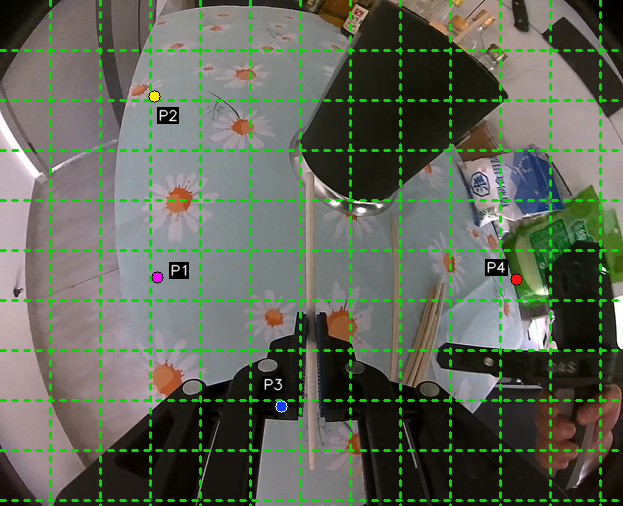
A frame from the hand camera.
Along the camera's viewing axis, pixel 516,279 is twenty-nine centimetres out.
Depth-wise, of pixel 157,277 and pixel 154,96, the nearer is pixel 157,277.
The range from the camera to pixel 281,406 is six centimetres.
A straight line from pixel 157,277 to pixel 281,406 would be thirteen centimetres long.
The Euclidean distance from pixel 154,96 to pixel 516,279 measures fifty-seven centimetres.
